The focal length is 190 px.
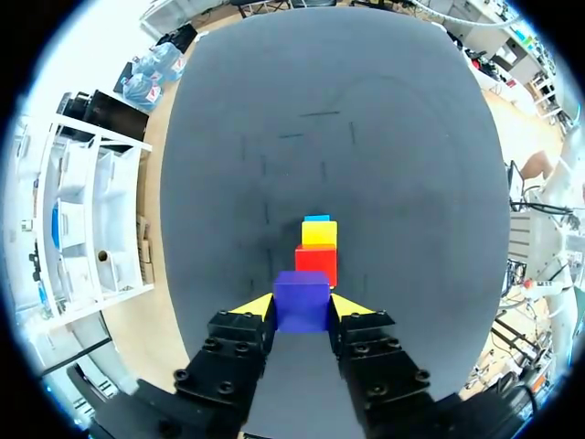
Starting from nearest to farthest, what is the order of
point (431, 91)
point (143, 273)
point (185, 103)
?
point (431, 91) < point (185, 103) < point (143, 273)

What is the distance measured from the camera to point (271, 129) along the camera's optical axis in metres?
0.262

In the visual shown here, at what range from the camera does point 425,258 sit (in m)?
0.237

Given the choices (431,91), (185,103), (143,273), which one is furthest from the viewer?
(143,273)

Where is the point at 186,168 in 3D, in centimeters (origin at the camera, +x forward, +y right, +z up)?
(28.3, -19.9, 9.5)

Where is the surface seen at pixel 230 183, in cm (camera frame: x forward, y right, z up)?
(27.2, -10.6, 6.0)

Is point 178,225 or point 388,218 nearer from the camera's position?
point 388,218

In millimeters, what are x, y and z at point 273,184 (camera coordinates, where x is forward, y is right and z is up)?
(263, -38, 55)

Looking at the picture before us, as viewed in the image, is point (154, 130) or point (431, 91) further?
point (154, 130)

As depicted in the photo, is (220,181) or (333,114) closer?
(333,114)

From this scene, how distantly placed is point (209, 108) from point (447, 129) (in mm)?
418

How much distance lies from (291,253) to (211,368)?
0.211m

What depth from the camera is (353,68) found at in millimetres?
242

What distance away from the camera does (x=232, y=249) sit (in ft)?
0.898

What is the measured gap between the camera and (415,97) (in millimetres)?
230

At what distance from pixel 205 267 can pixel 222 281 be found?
3.8 cm

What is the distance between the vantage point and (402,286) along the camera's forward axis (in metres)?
0.242

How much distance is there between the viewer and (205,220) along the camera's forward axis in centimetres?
27.9

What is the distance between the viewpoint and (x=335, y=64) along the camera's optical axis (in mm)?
246

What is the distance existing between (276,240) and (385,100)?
0.909 feet

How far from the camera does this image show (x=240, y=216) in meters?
0.271

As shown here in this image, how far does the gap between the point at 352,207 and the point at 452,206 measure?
0.167 m

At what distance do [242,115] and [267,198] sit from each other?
148mm
